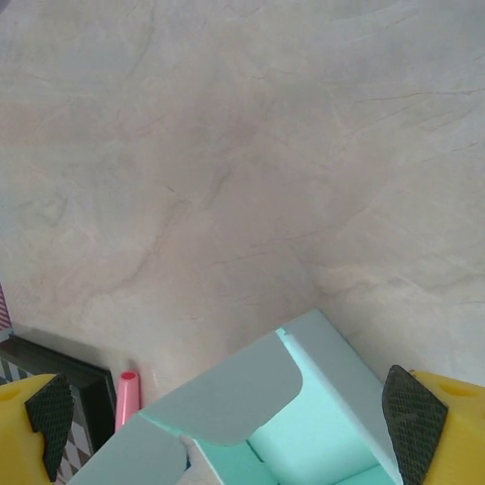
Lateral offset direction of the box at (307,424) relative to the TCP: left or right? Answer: right
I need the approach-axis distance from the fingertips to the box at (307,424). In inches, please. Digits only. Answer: 5.2
